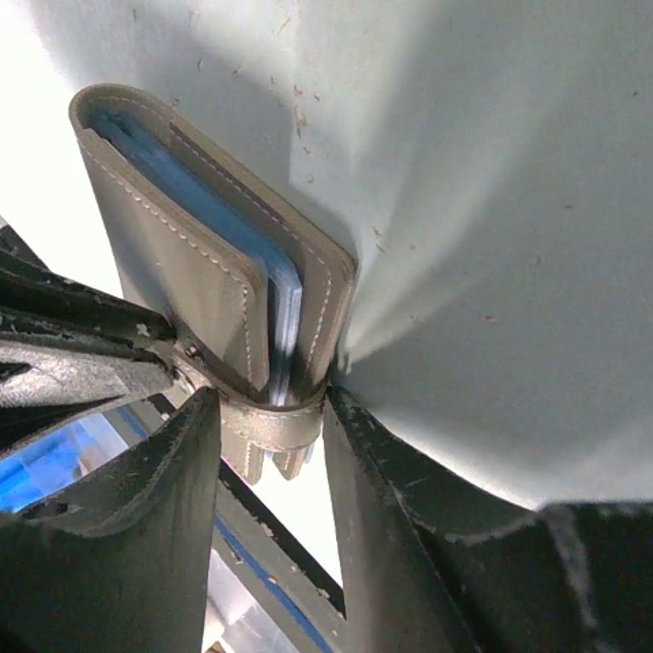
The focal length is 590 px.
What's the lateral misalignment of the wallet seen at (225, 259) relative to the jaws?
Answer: 0.4 inches to the left
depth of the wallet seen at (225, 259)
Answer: 4.5 inches
